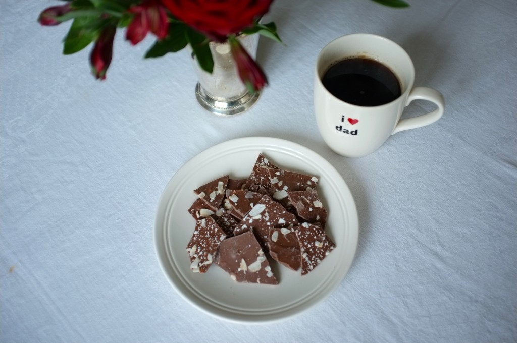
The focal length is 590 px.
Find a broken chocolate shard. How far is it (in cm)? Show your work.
Position in the image: (265, 220)
Opposite edges: (233, 231), (289, 212)
Apparent size = √((289 − 233)² + (231 − 212)²) = 59 px
Real size ≈ 5.3 cm
Depth = focal length × real size ÷ apparent size = 590 × 5.3 ÷ 59 = 53.0 cm
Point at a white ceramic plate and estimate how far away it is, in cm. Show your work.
Position in the image: (216, 279)
Opposite edges: (154, 236), (358, 233)
Apparent size = √((358 − 154)² + (236 − 233)²) = 204 px
Real size ≈ 18.2 cm
Depth = focal length × real size ÷ apparent size = 590 × 18.2 ÷ 204 = 52.6 cm
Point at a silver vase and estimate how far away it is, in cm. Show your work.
Position in the image: (224, 80)
Opposite edges: (217, 113), (238, 36)
Apparent size = √((238 − 217)² + (113 − 36)²) = 80 px
Real size ≈ 8.1 cm
Depth = focal length × real size ÷ apparent size = 590 × 8.1 ÷ 80 = 59.7 cm
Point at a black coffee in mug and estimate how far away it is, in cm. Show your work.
Position in the image: (362, 82)
Opposite edges: (323, 76), (400, 88)
Apparent size = √((400 − 323)² + (88 − 76)²) = 78 px
Real size ≈ 7.2 cm
Depth = focal length × real size ÷ apparent size = 590 × 7.2 ÷ 78 = 54.5 cm
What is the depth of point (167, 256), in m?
0.53
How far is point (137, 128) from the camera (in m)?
0.62
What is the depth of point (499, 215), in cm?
55.5
